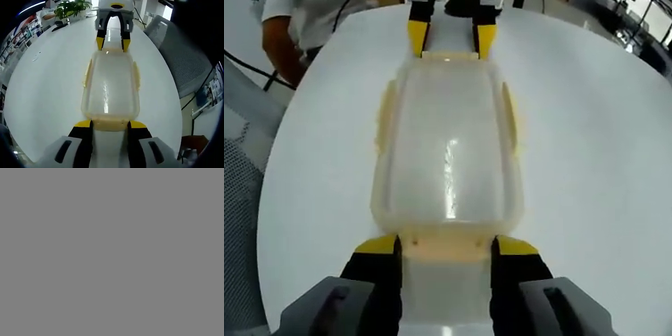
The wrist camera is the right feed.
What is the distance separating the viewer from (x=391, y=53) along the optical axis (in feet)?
0.65

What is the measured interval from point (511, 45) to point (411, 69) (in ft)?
0.47

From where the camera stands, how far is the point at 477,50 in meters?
0.18

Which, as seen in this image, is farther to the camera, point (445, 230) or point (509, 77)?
point (509, 77)

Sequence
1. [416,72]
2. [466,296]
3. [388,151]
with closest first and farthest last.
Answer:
[466,296], [388,151], [416,72]

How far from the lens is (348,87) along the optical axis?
17.9cm

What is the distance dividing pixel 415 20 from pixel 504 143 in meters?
0.15

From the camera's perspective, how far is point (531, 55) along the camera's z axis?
0.21 metres

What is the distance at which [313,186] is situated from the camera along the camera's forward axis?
13.8 cm

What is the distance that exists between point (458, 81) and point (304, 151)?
171mm

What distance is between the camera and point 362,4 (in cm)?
53.0

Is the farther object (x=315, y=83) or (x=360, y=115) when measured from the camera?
(x=315, y=83)

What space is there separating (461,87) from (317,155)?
0.506 ft

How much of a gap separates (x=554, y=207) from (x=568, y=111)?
0.11m

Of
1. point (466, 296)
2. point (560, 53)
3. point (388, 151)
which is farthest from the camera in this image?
point (560, 53)

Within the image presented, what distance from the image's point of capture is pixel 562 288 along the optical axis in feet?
0.17

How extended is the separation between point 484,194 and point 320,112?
0.18 metres

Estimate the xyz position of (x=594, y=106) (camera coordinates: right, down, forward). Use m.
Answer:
(0.186, -0.074, 0.178)

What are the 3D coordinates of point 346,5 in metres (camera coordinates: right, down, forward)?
(-0.376, -0.595, 0.427)

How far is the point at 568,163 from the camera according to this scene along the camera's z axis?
150 mm

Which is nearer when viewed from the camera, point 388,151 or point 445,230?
point 445,230

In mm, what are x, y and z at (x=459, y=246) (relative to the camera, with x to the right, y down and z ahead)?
(7, 51, 115)

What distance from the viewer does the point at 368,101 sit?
171mm
